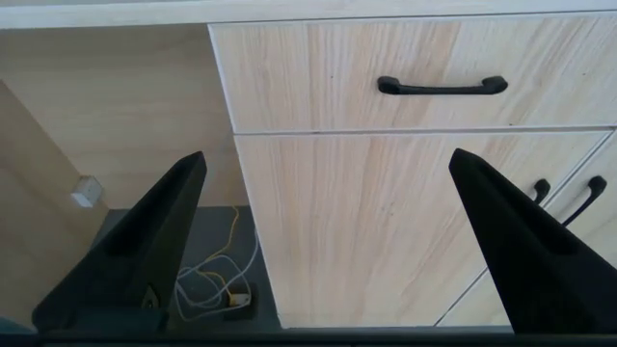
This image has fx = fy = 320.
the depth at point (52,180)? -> 41.2 in
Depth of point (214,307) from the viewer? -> 43.2 in
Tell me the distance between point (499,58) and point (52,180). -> 50.7 in
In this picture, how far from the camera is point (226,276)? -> 45.8 in
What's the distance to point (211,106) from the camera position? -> 37.7 in
